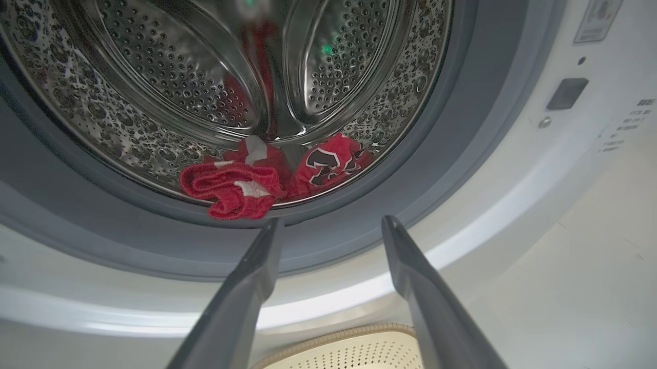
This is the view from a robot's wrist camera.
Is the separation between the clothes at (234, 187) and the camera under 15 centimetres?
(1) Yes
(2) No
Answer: (2) No
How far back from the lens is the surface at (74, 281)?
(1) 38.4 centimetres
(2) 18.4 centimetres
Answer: (2) 18.4 centimetres
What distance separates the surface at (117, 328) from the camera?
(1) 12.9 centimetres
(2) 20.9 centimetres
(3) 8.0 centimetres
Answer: (2) 20.9 centimetres
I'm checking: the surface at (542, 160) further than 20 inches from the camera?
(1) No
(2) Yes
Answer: (1) No
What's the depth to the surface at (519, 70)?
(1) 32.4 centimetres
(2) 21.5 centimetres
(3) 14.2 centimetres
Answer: (3) 14.2 centimetres
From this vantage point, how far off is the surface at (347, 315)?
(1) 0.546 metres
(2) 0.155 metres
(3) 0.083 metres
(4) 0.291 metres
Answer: (4) 0.291 metres
